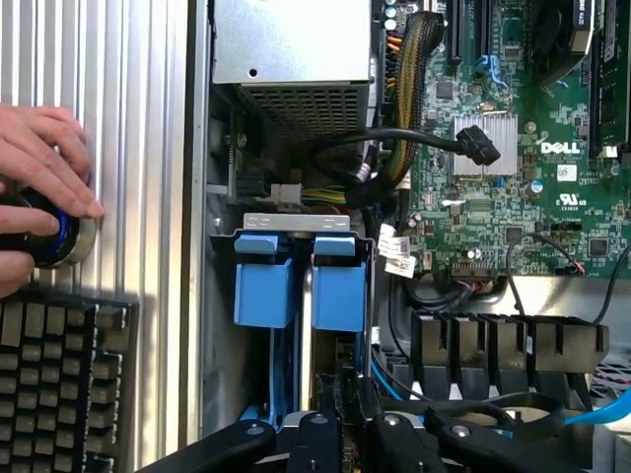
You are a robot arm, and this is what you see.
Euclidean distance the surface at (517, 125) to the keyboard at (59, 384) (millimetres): 400
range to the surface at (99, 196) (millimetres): 341
